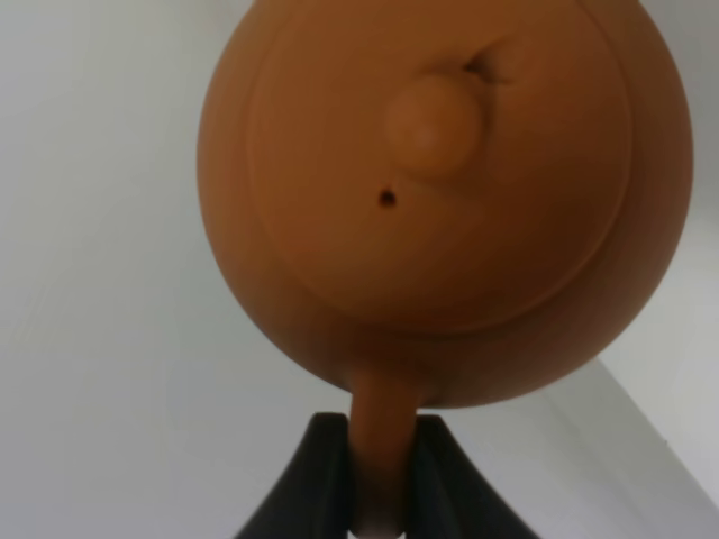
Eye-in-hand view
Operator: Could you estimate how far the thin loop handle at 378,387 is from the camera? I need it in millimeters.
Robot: About 98 mm.
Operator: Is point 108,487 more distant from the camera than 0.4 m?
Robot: No.
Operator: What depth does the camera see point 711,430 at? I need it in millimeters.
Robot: About 257 mm.
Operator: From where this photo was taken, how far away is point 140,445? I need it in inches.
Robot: About 13.1 in.
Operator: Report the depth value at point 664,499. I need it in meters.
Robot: About 0.296 m.
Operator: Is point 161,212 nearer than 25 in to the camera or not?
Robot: Yes.
